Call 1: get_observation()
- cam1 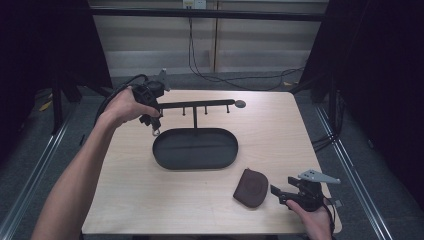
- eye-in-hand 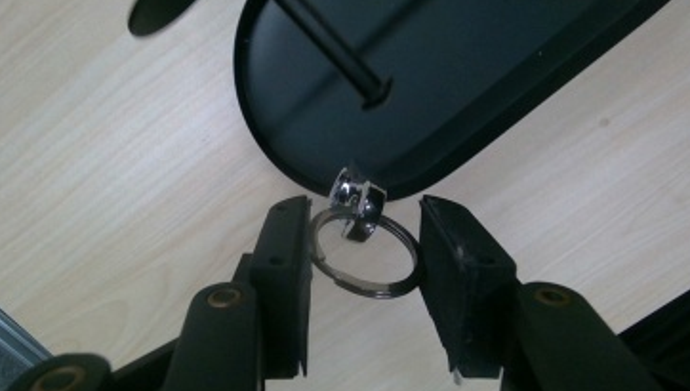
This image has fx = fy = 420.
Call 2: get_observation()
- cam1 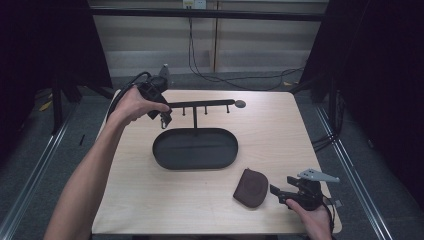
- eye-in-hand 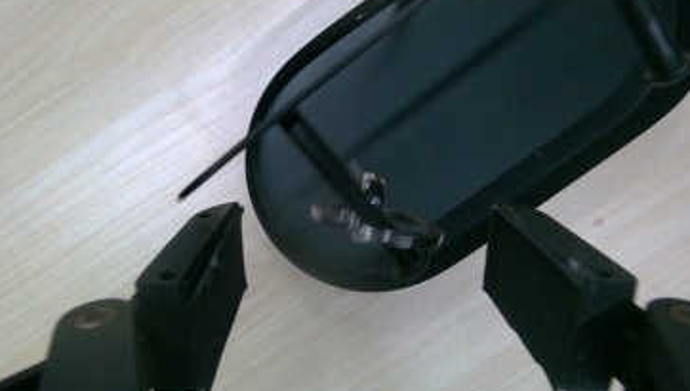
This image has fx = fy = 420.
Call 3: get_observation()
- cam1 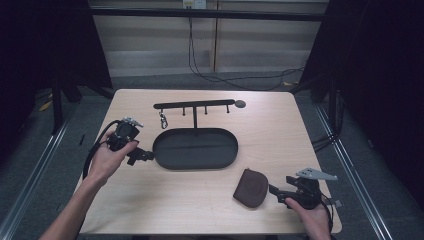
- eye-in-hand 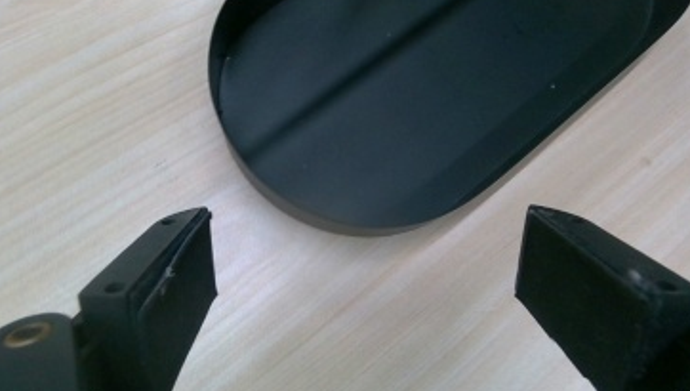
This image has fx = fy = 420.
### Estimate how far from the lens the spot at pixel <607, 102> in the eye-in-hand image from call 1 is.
0.276 meters.

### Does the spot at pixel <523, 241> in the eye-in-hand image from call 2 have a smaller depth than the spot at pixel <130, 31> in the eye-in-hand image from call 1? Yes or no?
Yes.

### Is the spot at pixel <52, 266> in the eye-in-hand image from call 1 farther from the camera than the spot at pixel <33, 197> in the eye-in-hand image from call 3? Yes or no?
Yes.

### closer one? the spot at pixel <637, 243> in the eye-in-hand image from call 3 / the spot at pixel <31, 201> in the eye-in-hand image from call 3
The spot at pixel <31, 201> in the eye-in-hand image from call 3.

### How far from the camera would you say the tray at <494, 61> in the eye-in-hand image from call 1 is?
0.262 meters.

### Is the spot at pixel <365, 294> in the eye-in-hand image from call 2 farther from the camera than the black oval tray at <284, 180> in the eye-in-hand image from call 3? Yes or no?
Yes.

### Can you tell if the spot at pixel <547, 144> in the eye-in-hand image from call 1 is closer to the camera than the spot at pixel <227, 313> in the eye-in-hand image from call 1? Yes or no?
No.

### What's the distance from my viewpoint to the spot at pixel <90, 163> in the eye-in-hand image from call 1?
0.255 meters.

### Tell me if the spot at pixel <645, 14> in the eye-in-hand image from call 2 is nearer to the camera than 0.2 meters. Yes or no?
Yes.

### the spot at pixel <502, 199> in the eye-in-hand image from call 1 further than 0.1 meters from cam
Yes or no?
Yes.

